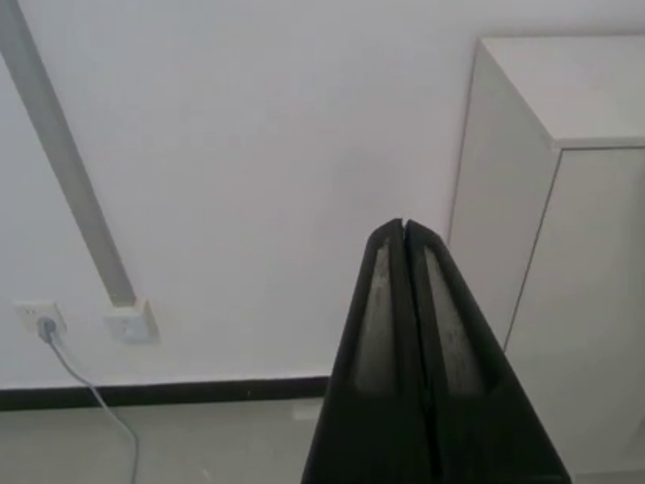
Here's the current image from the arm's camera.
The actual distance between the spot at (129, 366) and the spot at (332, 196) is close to 61 cm.
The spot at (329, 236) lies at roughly 88 cm from the camera.
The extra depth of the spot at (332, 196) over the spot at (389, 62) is 13 cm.
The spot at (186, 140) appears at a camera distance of 77 cm.
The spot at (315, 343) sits 107 cm from the camera.
